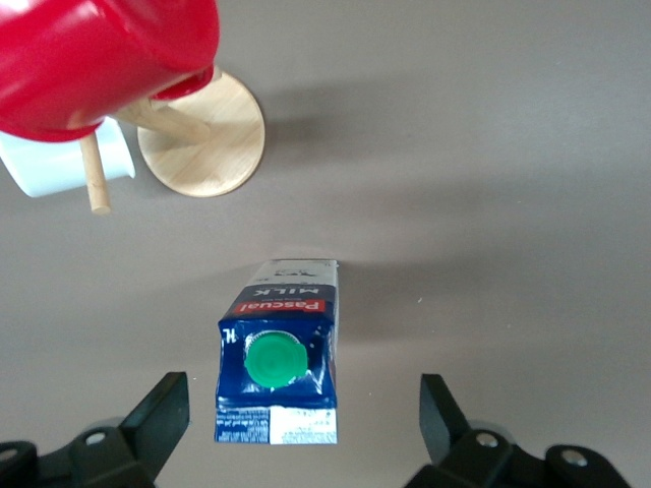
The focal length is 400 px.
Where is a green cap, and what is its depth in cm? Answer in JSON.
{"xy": [277, 358], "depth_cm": 22.4}
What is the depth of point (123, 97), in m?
0.135
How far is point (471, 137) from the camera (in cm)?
39.8
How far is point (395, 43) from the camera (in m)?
0.384
